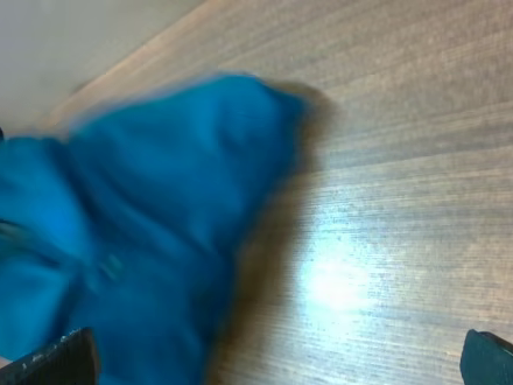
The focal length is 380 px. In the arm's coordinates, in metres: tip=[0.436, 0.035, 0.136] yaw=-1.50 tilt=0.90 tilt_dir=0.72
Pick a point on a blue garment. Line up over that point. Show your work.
Blue garment: at (135, 198)
Where the gripper would land: (450, 323)
Error right in the image ~ -0.189 m
Error up in the image ~ 0.084 m
Image right, in the arm's axes = (cos(yaw), sin(yaw)) = (cos(-1.50), sin(-1.50)) = (0.071, -0.997)
Image up, in the arm's axes = (-sin(yaw), cos(yaw)) = (0.997, 0.071)
Move = error right * image right + error up * image up = -0.189 * (0.071, -0.997) + 0.084 * (0.997, 0.071) = (0.070, 0.194) m
Goal = tip + move = (0.436, 0.035) + (0.070, 0.194) = (0.506, 0.229) m
Length of the move = sqrt(0.070**2 + 0.194**2) = 0.206 m
Already lined up (within 0.02 m)? 0.206 >= 0.02, so no
